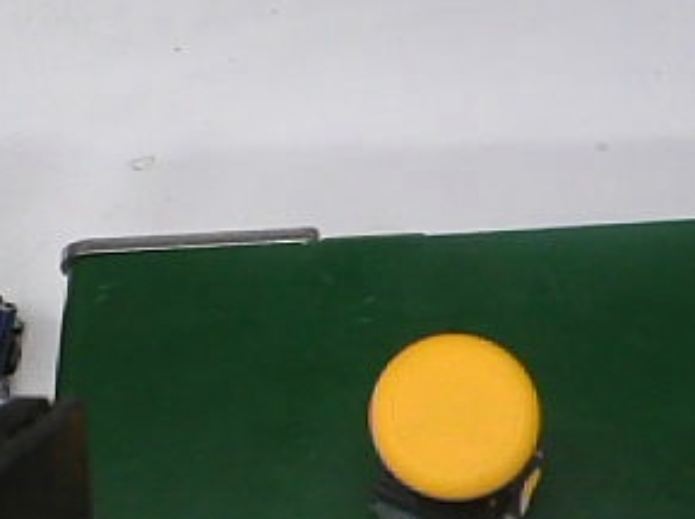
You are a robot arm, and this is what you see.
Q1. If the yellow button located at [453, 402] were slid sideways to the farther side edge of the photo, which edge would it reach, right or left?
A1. left

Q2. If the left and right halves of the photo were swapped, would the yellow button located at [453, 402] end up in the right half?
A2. no

